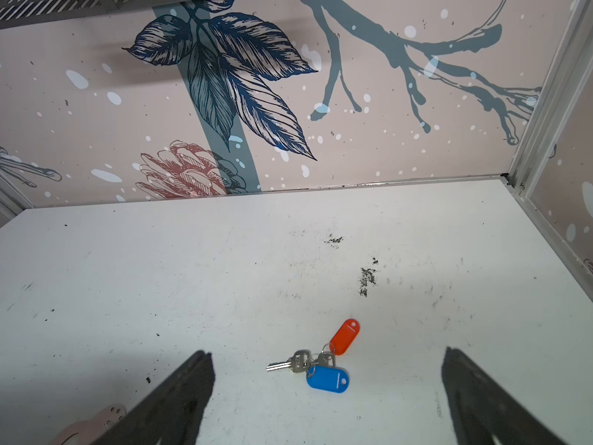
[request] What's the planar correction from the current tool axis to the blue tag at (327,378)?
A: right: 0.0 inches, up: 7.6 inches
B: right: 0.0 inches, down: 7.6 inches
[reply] B
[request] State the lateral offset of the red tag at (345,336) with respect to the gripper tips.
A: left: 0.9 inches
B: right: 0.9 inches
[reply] B
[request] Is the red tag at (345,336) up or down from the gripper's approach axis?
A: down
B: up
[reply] A
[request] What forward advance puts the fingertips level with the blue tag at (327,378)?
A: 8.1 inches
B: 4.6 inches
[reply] B
